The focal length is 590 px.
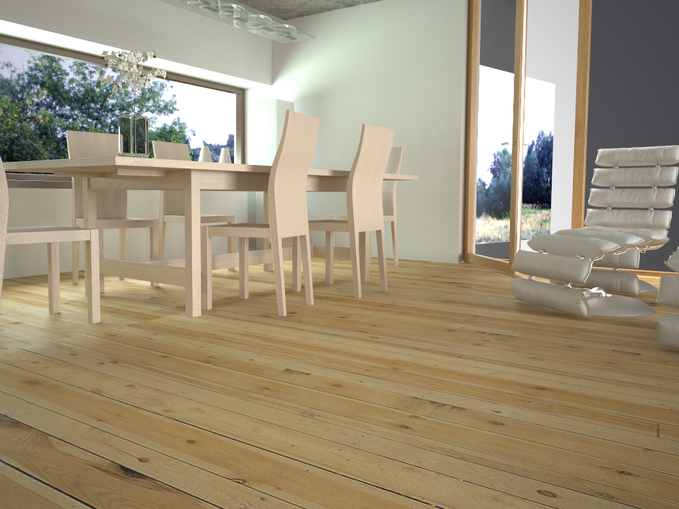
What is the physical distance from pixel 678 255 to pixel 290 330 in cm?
164

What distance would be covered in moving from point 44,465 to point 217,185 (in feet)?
6.04

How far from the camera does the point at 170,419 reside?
62.2 inches

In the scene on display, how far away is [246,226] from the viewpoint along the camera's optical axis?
121 inches

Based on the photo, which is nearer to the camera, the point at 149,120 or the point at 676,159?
the point at 676,159

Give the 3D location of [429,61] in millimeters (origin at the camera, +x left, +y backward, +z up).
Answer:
(-815, -5333, 1594)

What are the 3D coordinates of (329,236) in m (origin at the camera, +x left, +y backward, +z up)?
(0.07, -3.96, 0.00)

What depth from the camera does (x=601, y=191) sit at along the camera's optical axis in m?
4.28

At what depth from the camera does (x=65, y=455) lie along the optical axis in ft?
4.44

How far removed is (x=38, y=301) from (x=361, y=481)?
2.68 metres

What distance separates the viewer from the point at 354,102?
228 inches

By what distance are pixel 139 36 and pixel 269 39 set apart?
170cm

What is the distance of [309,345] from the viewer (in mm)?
2361

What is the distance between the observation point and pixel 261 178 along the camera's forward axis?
10.6ft

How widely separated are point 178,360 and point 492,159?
3434 millimetres

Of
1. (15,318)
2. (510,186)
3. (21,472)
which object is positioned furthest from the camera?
(510,186)

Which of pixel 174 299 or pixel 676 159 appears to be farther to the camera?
pixel 676 159

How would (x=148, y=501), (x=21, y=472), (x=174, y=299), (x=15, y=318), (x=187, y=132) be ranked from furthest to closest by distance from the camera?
(x=187, y=132)
(x=174, y=299)
(x=15, y=318)
(x=21, y=472)
(x=148, y=501)

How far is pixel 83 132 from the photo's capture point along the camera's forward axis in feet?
12.9

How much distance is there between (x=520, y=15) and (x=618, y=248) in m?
2.20

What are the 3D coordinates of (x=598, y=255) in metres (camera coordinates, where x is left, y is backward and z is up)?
(-1.27, -2.89, -0.09)

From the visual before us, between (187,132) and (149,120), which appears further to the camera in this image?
(187,132)

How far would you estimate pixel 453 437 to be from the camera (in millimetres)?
1472
